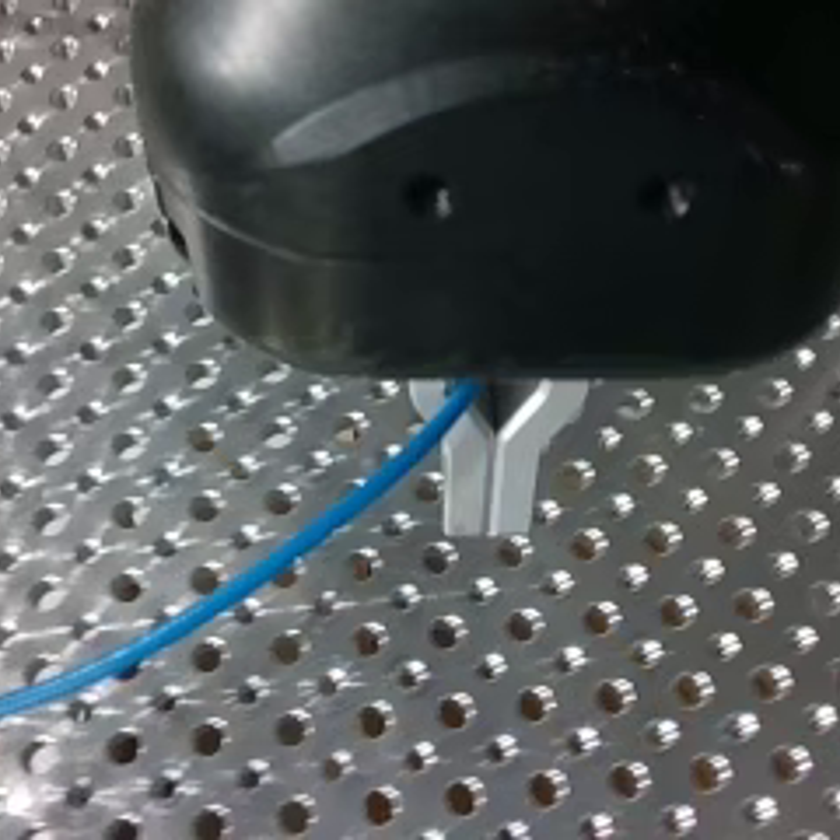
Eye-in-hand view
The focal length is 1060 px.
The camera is 11 inches above the table.
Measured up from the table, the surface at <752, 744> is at 0 inches.
